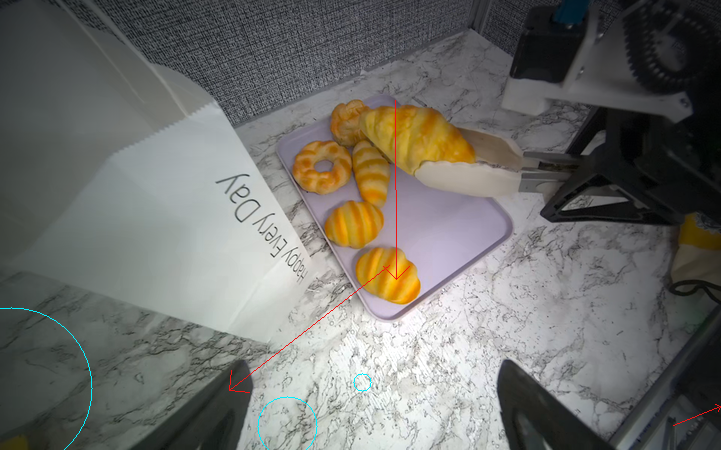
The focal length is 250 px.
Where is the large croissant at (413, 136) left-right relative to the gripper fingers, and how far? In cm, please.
4.2 to the right
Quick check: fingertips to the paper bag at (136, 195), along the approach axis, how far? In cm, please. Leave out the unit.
5.9
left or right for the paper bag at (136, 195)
left
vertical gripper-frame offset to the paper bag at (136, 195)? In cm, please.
4.6 up
